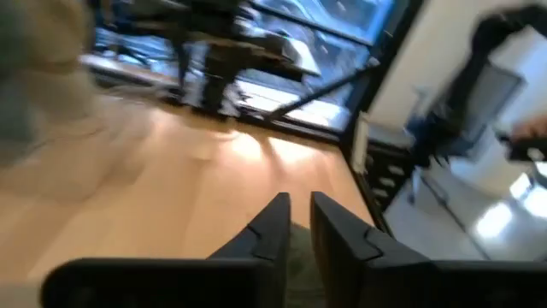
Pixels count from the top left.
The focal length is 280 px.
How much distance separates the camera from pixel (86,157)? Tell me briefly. The scene depth at pixel (86,157) is 17.0 inches.
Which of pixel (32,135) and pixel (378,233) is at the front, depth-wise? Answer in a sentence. In the comparison between pixel (32,135) and pixel (378,233), the closer to the camera is pixel (378,233).
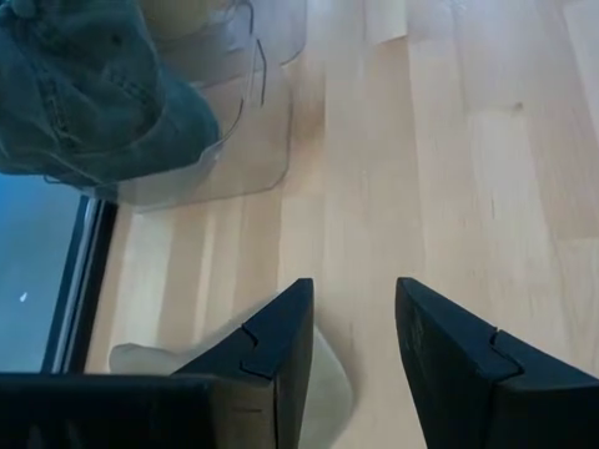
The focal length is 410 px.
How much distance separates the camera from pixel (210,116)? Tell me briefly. The scene depth at pixel (210,116) is 18.9 inches.
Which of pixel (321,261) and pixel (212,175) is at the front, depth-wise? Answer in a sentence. In the comparison between pixel (321,261) and pixel (212,175), the closer to the camera is pixel (321,261).
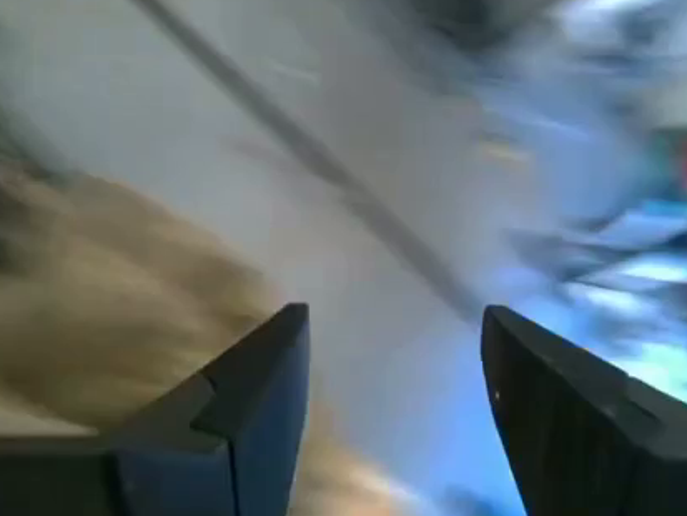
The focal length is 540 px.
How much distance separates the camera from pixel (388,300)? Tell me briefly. The scene depth at pixel (388,300) is 75.0 inches.
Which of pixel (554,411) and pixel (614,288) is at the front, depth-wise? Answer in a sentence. In the comparison between pixel (554,411) and pixel (614,288), the closer to the camera is pixel (554,411).
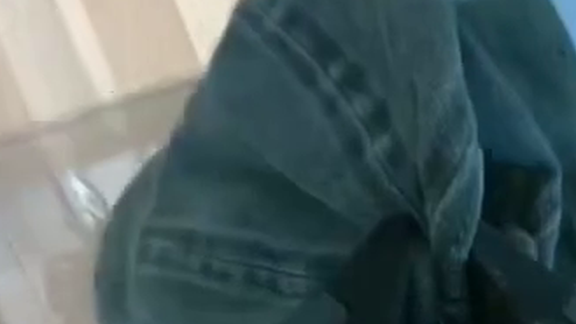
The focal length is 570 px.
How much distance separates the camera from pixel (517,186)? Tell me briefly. The scene depth at pixel (517,186) is 5.0 inches.
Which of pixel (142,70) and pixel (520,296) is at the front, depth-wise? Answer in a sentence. In the comparison between pixel (142,70) and pixel (520,296), the closer to the camera is pixel (520,296).
